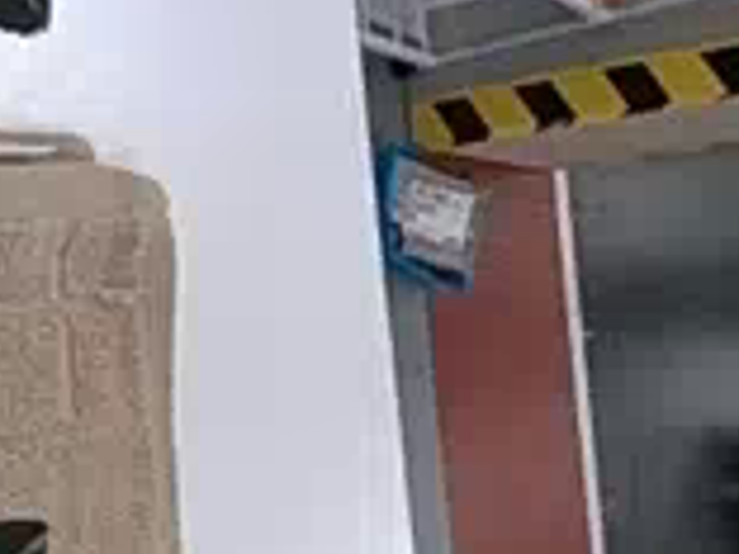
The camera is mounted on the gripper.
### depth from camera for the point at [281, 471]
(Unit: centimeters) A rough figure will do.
38

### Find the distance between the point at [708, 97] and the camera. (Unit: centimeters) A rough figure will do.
187

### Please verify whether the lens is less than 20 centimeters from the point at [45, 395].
no

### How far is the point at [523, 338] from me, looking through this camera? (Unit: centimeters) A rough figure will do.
263

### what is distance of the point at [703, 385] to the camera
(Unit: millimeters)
4220

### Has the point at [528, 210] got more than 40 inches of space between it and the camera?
yes

